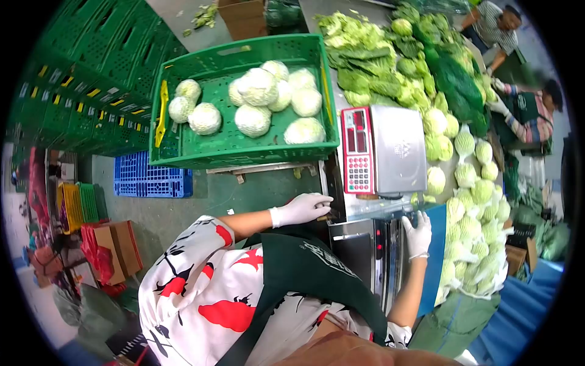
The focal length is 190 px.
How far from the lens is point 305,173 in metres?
1.436

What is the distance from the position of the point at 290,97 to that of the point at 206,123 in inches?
12.15

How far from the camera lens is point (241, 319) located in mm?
152

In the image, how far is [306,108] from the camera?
0.601 meters

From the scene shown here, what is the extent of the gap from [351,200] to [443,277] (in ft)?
2.041

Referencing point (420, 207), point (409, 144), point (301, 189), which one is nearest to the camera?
point (409, 144)

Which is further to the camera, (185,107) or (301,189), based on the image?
(301,189)

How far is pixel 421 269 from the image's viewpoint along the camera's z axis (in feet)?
1.145

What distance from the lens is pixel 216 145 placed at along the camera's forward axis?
0.702 m

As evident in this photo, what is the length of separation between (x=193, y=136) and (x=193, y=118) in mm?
132

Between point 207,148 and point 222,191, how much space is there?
762 millimetres

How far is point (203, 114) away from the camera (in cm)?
58.1

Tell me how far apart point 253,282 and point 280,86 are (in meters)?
0.586

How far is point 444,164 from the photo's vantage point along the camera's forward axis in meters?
0.642

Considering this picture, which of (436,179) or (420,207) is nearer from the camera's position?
(436,179)

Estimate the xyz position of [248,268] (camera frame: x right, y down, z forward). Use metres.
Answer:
(-0.055, 0.117, 0.229)

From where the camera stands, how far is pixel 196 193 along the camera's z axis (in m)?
1.455

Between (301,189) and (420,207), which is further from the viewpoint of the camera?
(301,189)

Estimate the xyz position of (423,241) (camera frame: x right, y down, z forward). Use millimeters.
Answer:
(360, 159, 389)

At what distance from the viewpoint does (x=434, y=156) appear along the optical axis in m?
0.586

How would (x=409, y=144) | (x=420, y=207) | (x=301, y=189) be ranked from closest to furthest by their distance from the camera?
(x=409, y=144)
(x=420, y=207)
(x=301, y=189)

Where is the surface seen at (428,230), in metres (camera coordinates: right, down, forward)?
(0.401, 0.138, 0.416)

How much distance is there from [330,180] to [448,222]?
2.823ft
